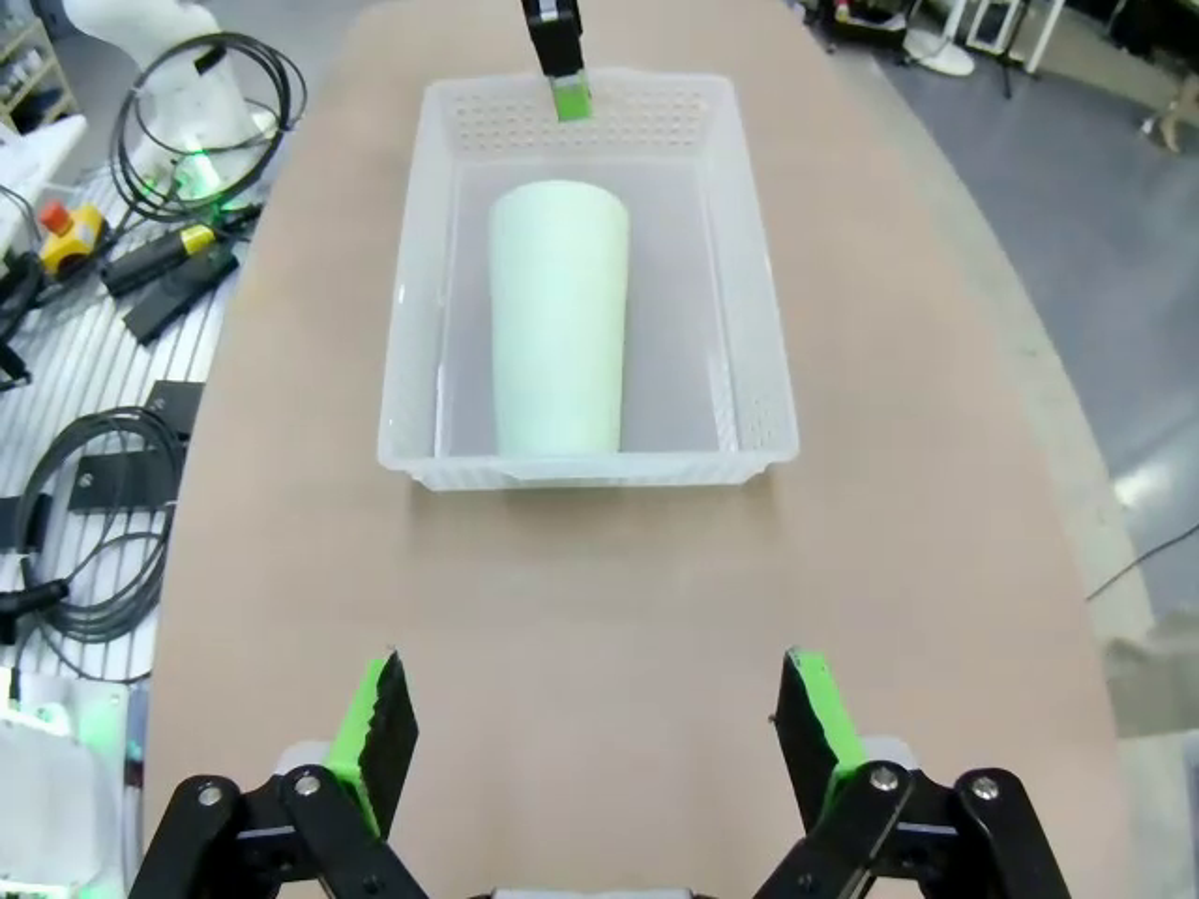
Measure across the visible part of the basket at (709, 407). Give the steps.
Physical span ≈ 21.3 cm
Edge pixels: (396, 283), (770, 274)
Apparent span = sqrt((770 - 396)^2 + (283 - 274)^2) = 374 px
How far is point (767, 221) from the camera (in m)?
0.518
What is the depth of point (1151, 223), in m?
2.008
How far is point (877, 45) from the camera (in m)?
2.341
